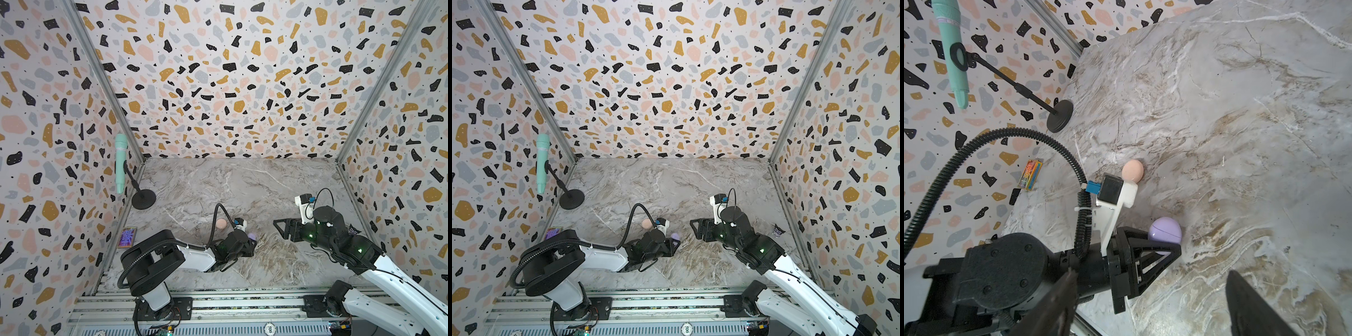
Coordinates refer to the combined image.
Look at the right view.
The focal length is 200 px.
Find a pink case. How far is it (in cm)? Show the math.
Pixel: (1133, 171)
Edges: (1123, 167), (1144, 173)
Size in pixels = √((1144 − 1123)² + (173 − 167)²) = 22 px
Physical size ≈ 4.7 cm
Distance from the camera = focal length × physical size / size in pixels = 200 × 4.7 / 22 = 42.7 cm
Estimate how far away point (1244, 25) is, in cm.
41.9
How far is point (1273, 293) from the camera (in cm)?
24.4
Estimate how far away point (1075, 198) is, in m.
0.49
